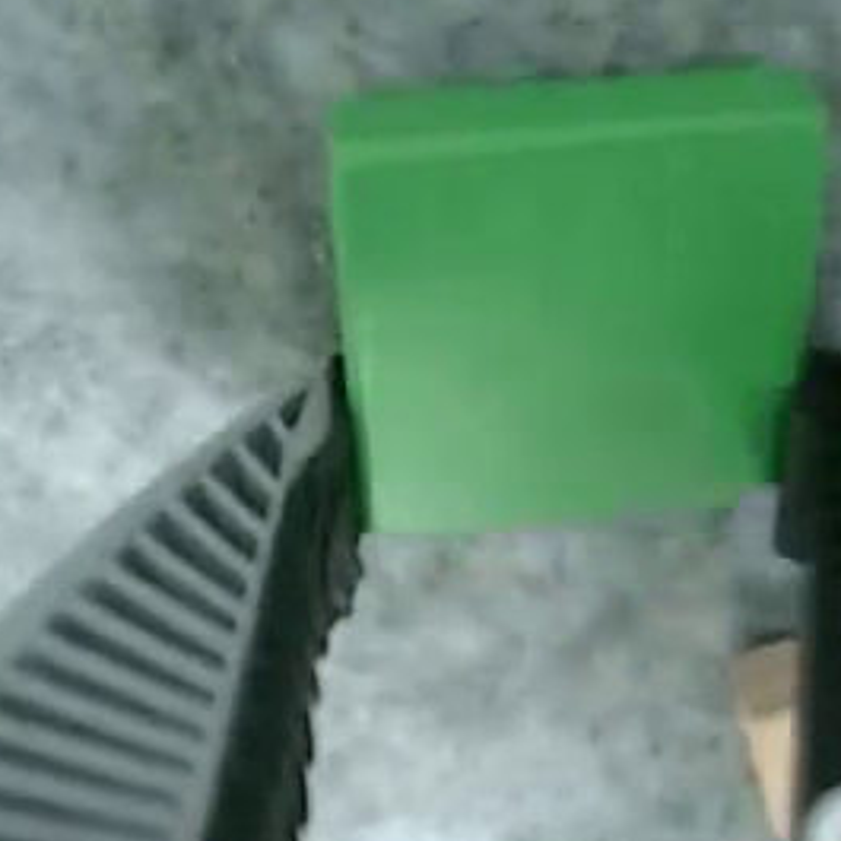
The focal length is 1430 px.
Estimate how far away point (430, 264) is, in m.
0.10
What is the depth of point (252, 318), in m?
0.11
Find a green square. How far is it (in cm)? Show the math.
Location: (576, 303)
Endpoints: (339, 316), (814, 286)
Span in pixels = √((814 − 339)² + (316 − 286)²) = 476 px
Actual span ≈ 3.5 cm
Depth = focal length × actual span / span in pixels = 1430 × 3.5 / 476 = 10.5 cm
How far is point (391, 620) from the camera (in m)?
0.12
